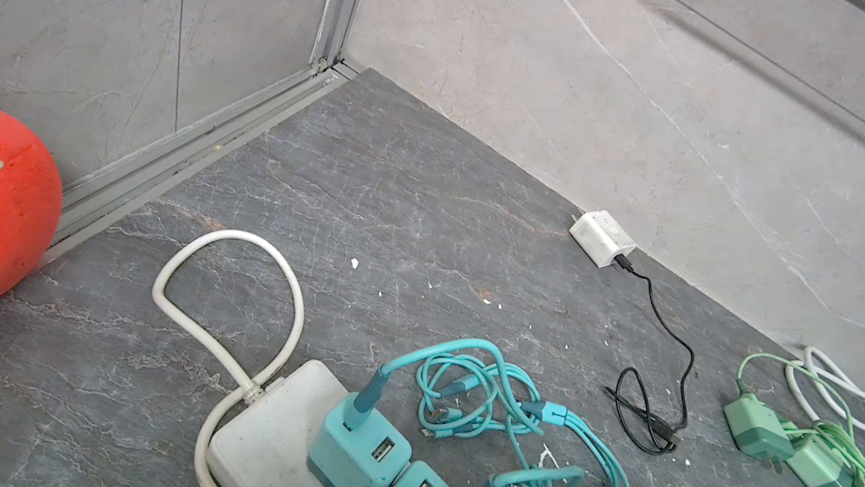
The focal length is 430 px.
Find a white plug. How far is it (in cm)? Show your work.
Location: (598, 231)
Edges: (584, 215), (617, 255)
Span in pixels = √((617 - 584)² + (255 - 215)²) = 52 px
Real span ≈ 5.8 cm
Depth = focal length × real span / span in pixels = 430 × 5.8 / 52 = 48.0 cm
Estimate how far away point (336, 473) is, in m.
0.203
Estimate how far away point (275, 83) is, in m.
0.575
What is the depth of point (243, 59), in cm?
48.6
